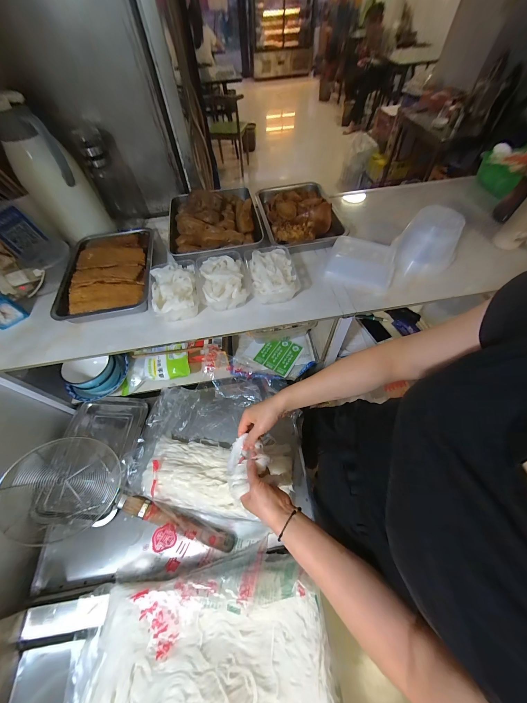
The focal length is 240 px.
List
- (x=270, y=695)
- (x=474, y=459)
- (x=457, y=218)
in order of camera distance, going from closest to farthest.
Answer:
(x=474, y=459), (x=270, y=695), (x=457, y=218)

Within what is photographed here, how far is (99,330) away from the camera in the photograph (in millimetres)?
553

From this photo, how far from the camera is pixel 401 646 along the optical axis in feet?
0.863

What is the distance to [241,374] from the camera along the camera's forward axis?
688 mm

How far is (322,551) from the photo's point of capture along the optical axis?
341mm

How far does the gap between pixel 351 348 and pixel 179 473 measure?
0.591 metres

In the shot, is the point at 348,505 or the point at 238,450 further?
the point at 238,450

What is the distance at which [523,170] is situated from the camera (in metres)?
0.685

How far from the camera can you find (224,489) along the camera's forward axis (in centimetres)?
55.2

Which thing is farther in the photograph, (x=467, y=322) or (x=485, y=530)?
(x=467, y=322)

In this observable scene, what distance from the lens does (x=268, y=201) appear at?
73.6cm

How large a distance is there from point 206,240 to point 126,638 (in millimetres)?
783

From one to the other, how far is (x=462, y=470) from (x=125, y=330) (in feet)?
2.023

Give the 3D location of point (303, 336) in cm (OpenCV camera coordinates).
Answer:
(13.1, -4.8, 78.0)

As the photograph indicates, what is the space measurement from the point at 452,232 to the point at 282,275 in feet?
1.186

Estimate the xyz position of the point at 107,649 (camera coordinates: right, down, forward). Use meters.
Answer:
(-0.243, 0.464, 0.373)

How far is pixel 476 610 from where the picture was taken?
156mm

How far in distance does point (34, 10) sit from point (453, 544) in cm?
105.2

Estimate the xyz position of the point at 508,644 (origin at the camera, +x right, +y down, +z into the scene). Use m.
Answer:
(0.143, 0.171, 0.140)

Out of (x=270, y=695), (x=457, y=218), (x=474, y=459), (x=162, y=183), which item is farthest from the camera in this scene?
(x=162, y=183)

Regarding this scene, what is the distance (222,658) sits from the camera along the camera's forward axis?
37.1 centimetres

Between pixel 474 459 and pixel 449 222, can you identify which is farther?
pixel 449 222

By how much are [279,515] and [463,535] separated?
26.2cm
